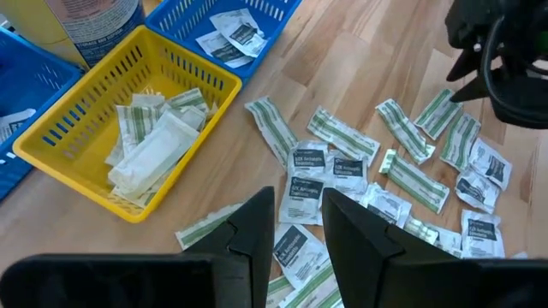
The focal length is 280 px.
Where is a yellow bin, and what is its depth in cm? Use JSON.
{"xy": [65, 145], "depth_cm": 24.0}
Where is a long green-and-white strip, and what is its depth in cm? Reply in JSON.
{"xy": [426, 189], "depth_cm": 31.9}
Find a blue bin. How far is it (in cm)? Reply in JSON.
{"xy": [180, 21], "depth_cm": 30.2}
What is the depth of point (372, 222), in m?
0.075
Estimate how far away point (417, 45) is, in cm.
39.9
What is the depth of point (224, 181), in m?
0.280
